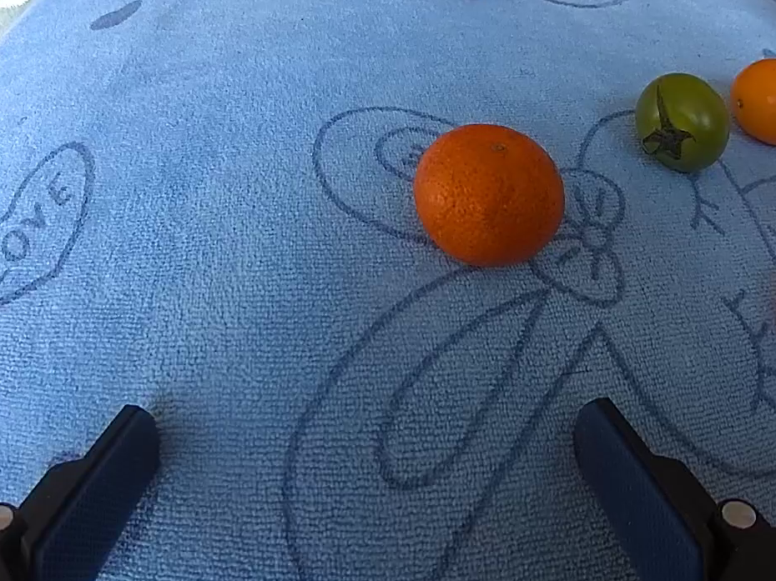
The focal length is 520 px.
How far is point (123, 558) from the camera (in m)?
0.09
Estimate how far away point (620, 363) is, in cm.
11.9
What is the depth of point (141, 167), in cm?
17.3
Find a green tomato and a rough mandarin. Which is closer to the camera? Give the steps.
Green tomato: at (683, 122), depth ≈ 14.0 cm
Rough mandarin: at (489, 196), depth ≈ 11.9 cm
Compare the depths: 11.9 < 14.0
Closer: rough mandarin
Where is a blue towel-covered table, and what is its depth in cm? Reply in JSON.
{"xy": [204, 296], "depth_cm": 13.6}
